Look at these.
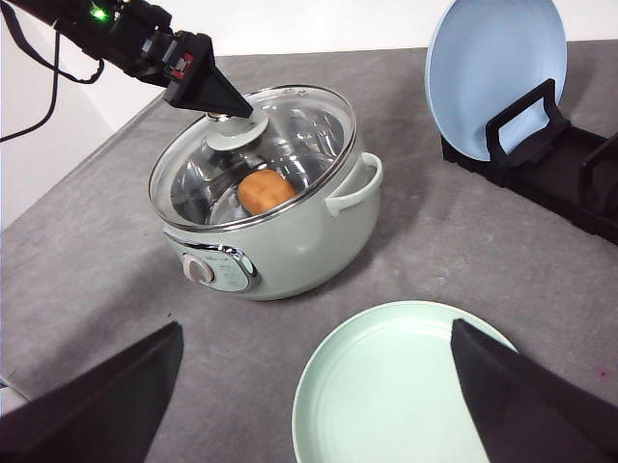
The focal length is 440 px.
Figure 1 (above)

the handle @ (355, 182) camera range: 43.2 cm
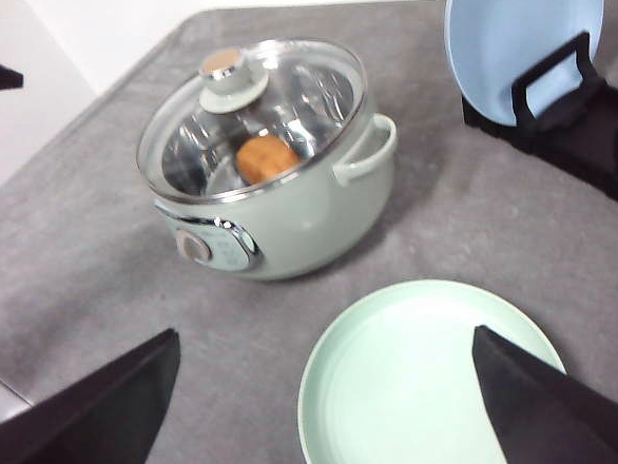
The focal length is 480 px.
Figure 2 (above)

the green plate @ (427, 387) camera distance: 37.3 cm
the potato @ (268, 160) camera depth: 47.8 cm
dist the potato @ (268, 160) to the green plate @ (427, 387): 25.8 cm
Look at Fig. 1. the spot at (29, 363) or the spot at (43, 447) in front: the spot at (43, 447)
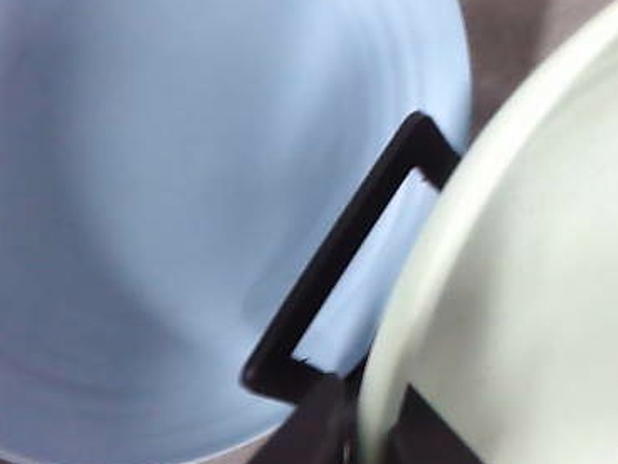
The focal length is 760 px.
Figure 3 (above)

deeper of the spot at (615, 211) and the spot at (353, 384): the spot at (353, 384)
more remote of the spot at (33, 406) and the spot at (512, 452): the spot at (33, 406)
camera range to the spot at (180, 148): 24.7 cm
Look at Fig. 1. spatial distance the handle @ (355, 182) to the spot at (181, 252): 19.0 cm
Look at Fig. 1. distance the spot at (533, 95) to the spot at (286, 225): 32.5 cm
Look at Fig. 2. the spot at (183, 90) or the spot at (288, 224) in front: the spot at (288, 224)
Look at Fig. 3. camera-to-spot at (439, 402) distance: 13.7 cm
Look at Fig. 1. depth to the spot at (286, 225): 40.5 cm
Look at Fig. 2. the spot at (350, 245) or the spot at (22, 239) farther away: the spot at (22, 239)
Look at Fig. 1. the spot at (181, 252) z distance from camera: 44.7 cm
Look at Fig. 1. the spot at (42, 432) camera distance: 7.2 cm
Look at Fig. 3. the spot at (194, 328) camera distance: 26.8 cm
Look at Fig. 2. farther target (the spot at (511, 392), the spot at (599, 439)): the spot at (511, 392)
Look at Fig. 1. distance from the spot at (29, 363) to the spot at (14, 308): 12.6 cm
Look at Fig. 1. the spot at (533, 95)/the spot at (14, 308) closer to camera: the spot at (533, 95)
